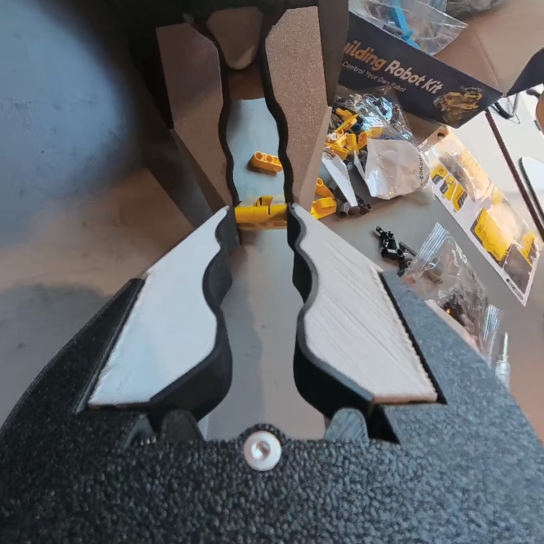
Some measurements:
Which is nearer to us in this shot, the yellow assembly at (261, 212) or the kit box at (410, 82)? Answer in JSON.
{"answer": "yellow assembly"}
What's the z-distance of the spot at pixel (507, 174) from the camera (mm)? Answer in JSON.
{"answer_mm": 426}
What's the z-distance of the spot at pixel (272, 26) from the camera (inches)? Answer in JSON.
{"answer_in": 5.5}
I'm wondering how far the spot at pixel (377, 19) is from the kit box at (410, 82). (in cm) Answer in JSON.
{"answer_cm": 7.2}
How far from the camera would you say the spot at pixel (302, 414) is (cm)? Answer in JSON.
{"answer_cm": 18.5}
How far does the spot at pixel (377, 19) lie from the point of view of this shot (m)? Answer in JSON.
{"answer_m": 0.264}
